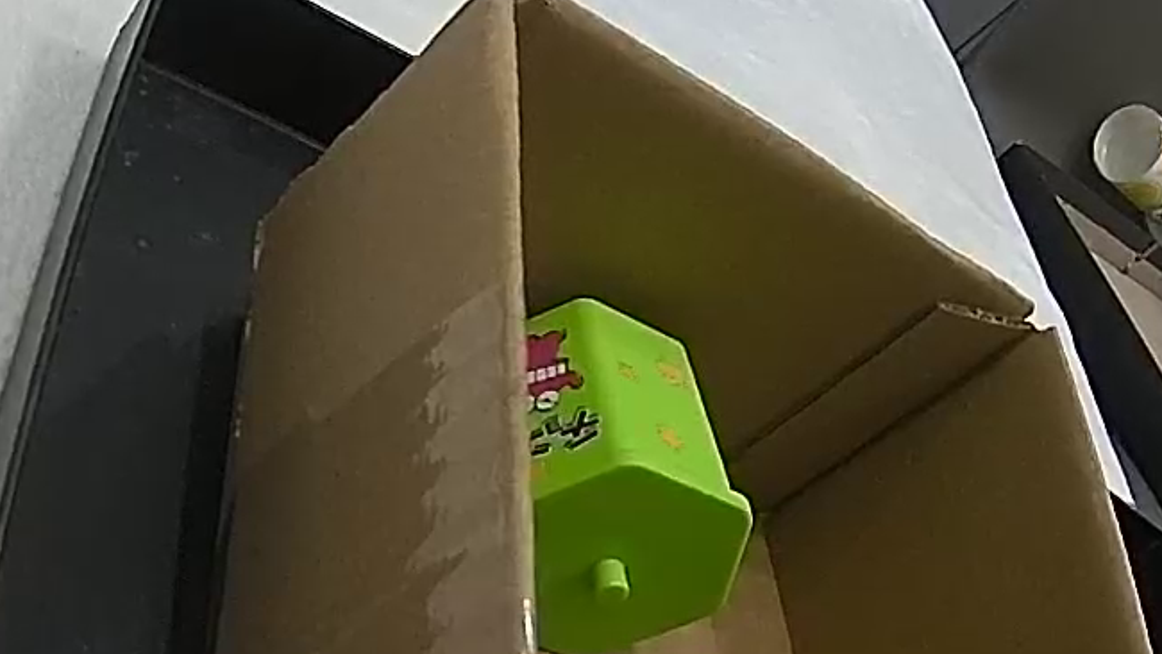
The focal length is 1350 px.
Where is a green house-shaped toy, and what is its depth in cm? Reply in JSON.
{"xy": [637, 517], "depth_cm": 24.0}
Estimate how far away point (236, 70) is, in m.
0.315
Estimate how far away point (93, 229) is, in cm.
27.7
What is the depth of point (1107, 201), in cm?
87.7
